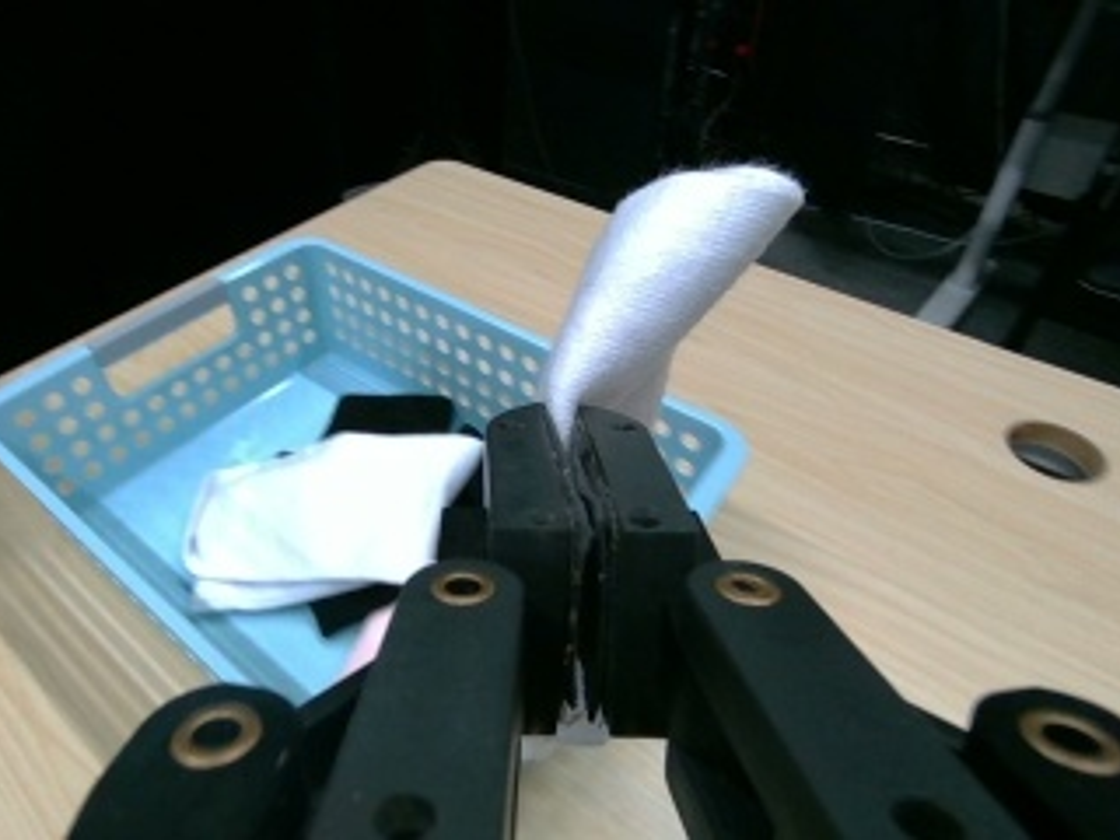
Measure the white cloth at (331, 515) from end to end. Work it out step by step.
Physical size ≈ 13.6 cm
Edge pixels: (186, 545), (457, 491)
Size in the image = sqrt((457 - 186)^2 + (545 - 491)^2) = 276 px
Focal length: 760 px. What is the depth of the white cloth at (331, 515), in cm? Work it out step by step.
Distance from the camera = focal length * physical size / size in the image = 760 * 13.6 / 276 = 37.4 cm
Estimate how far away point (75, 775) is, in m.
0.31
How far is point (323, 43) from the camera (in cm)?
152.1
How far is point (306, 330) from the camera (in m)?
0.48
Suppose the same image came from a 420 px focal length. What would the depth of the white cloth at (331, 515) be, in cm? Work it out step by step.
Distance from the camera = focal length * physical size / size in the image = 420 * 13.6 / 276 = 20.7 cm
